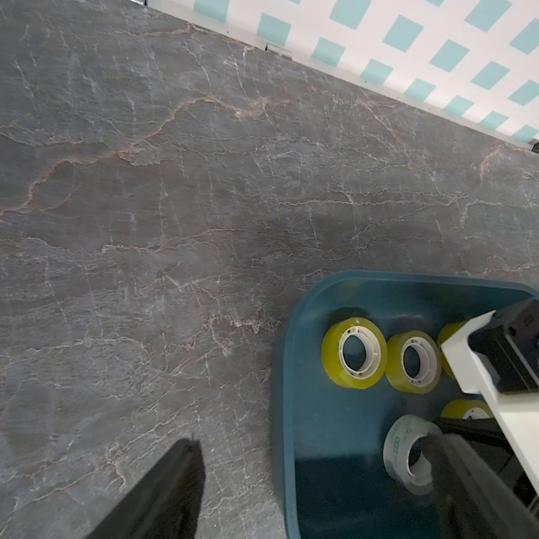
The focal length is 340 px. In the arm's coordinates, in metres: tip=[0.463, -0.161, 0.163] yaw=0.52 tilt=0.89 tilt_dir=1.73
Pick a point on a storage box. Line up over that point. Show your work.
Storage box: pixel (288, 419)
Going straight down, the gripper lands at: (221, 423)
Gap right in the image ≈ 0.023 m
Gap up in the image ≈ 0.005 m
Image right, in the arm's axes = (cos(yaw), sin(yaw)) = (cos(0.52), sin(0.52)) = (0.868, 0.497)
Image up, in the arm's axes = (-sin(yaw), cos(yaw)) = (-0.497, 0.868)
Move = gap right × image right + gap up × image up = 0.023 × (0.868, 0.497) + 0.005 × (-0.497, 0.868) = (0.017, 0.016) m
Goal = tip + move = (0.463, -0.161) + (0.017, 0.016) = (0.480, -0.145) m
Distance to move = √(0.017² + 0.016²) = 0.023 m
Lined up before moving (within 0.02 m)? 0.023 ≥ 0.02, so no
